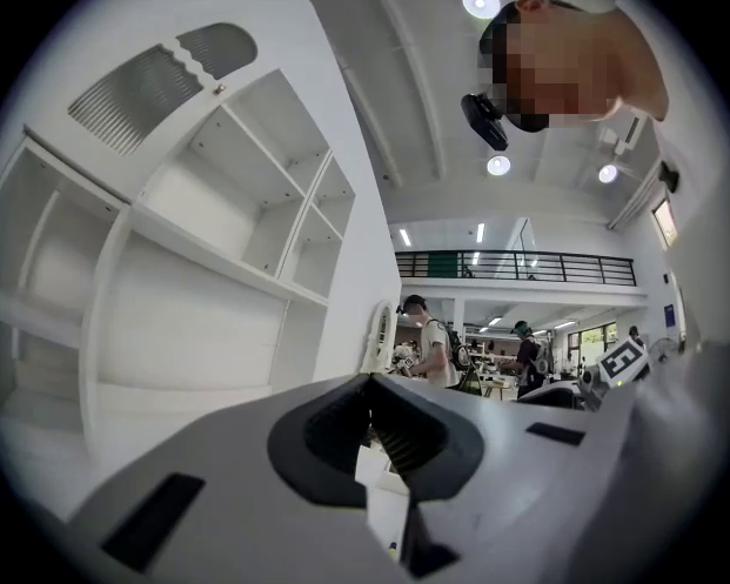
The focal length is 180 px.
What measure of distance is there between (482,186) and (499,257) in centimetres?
231.4

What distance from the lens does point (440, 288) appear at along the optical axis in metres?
3.922

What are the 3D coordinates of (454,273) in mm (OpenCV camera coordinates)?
(2232, -465, 4124)

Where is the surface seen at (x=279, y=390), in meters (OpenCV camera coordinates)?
(-0.396, 0.459, 0.714)

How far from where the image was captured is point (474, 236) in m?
5.158

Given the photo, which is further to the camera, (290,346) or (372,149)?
(372,149)

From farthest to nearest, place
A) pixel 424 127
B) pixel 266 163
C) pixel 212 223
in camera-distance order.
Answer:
pixel 424 127, pixel 212 223, pixel 266 163

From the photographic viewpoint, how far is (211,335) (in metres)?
0.511

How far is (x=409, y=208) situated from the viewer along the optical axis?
4971mm

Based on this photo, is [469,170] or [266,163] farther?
[469,170]

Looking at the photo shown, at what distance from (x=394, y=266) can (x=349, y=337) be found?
4.437 feet

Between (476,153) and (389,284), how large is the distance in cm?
477.7

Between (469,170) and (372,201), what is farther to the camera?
(469,170)

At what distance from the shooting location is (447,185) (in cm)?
460.9

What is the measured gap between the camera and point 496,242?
503.2 cm

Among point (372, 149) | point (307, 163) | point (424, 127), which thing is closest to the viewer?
point (307, 163)

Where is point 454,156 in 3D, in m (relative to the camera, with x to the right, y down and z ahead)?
(2.502, -3.781, 3.886)

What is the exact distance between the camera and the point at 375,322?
166.2cm

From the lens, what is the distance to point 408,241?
19.233ft

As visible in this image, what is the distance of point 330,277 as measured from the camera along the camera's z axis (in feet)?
2.531

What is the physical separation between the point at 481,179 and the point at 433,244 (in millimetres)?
2677

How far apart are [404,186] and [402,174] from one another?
416 millimetres

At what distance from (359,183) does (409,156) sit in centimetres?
425.3
